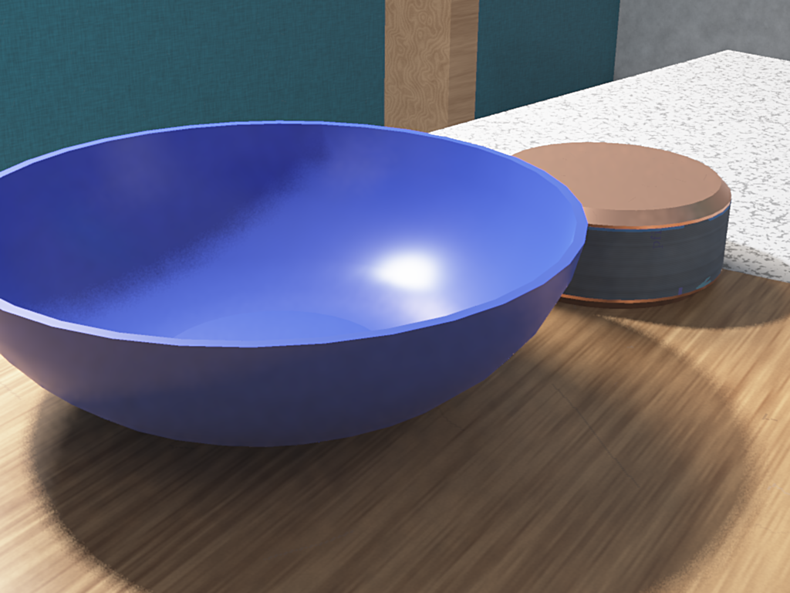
Of the two, the spot at [180, 394] and the spot at [673, 199], the one nearest the camera is the spot at [180, 394].
Of the spot at [417, 424] and the can seen at [639, 221], nearest the camera position is the spot at [417, 424].
From the lens, the spot at [204, 337] is about 0.366 m away.
In terms of distance to the camera, between the spot at [38, 63] and the spot at [116, 313] the larger belongs to the spot at [38, 63].
The depth at the bowl seen at [276, 273] is 0.399 m.
In camera coordinates, the spot at [156, 344] has a depth of 0.254 m.
The real-world distance between the bowl seen at [276, 273] and the spot at [156, 344] is approximately 0.147 m.
